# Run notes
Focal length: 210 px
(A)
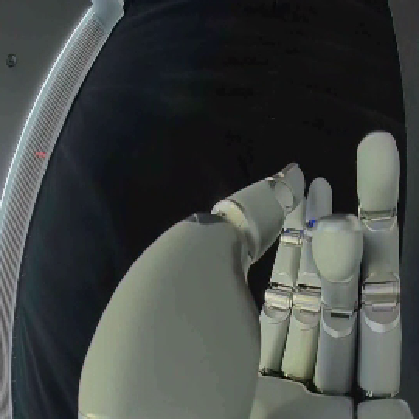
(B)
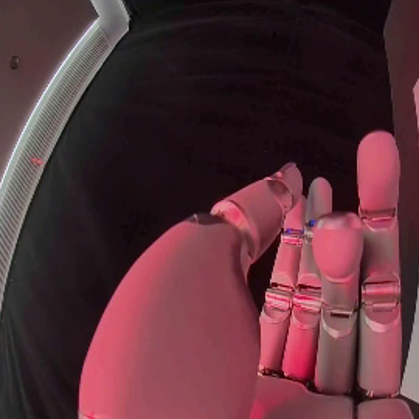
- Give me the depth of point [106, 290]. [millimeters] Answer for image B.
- Maybe 713 millimetres.
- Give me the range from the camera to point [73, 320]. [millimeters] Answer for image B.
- Roughly 733 millimetres from the viewpoint.
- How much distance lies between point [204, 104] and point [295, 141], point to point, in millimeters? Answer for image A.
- They're about 355 millimetres apart.
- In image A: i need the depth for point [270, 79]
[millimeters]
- Roughly 702 millimetres from the viewpoint.
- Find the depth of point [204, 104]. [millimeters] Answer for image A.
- Maybe 773 millimetres.
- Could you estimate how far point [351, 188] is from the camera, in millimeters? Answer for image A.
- Depth: 517 millimetres.
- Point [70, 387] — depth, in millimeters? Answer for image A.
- I'd estimate 737 millimetres.
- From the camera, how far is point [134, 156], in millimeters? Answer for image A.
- I'd say 842 millimetres.
